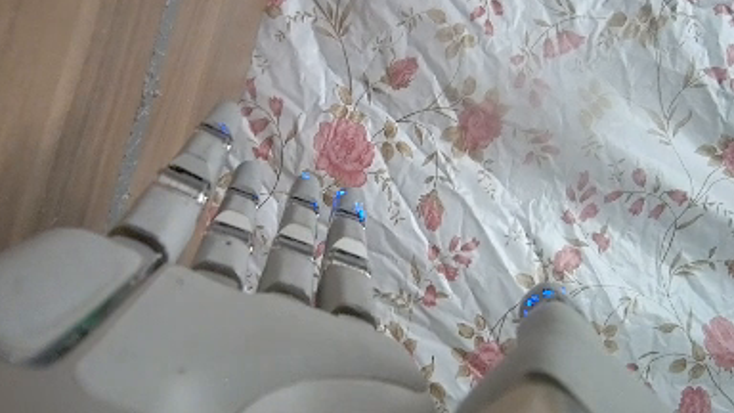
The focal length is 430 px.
**From the camera's point of view, is pixel column 568, row 16 more than 0.28 m away? Answer yes or no.**
Yes

**0.3 m — is pixel column 73, row 71 closer than that to the camera? Answer yes or no.**
Yes

**Which of pixel column 236, row 69 and pixel column 438, row 64 is the camera farther from? Answer in a sentence.**
Pixel column 438, row 64 sits farther back.

**So how far away from us is pixel column 419, row 2 in this picture? Answer in a sentence.**
I'd say 0.527 m.

